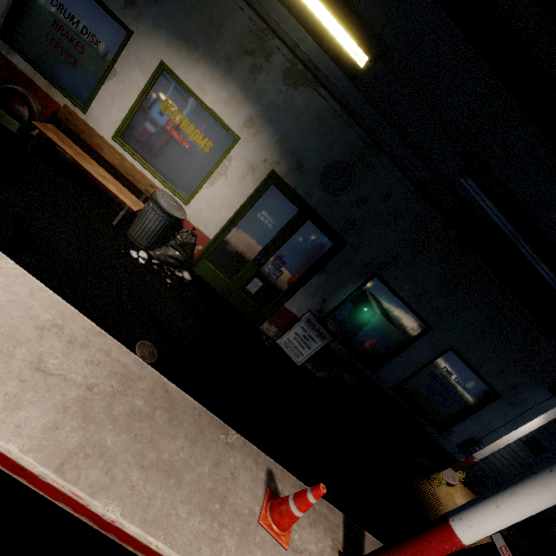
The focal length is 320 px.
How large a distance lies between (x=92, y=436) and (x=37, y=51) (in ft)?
20.8

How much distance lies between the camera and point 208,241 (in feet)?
20.4

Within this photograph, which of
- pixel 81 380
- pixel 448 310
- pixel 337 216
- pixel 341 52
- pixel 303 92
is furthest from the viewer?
pixel 448 310

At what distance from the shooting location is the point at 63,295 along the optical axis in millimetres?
3700

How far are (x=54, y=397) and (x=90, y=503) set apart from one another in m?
0.89

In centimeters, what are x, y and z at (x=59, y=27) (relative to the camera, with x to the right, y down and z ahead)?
(-360, -411, 522)

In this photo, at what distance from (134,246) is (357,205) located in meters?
4.05

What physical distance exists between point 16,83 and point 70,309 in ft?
15.9

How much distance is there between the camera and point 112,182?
5591 millimetres

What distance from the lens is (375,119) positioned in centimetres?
518

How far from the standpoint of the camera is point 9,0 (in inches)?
200

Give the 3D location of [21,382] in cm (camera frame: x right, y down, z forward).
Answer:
(-210, 86, 253)

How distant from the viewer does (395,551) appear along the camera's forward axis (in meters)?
3.31

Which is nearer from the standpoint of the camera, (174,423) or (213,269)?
(174,423)

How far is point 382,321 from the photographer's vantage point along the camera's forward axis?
21.7ft

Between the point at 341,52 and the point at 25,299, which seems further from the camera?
the point at 341,52

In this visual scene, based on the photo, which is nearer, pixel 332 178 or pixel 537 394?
pixel 332 178

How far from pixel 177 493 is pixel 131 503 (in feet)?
1.45

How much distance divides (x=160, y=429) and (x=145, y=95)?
208 inches

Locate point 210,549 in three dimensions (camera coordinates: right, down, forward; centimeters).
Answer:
(-59, 233, 268)

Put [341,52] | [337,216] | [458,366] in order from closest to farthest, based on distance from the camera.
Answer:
[341,52] → [337,216] → [458,366]

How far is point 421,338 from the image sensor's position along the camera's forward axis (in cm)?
664

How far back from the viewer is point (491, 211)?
3.98 meters
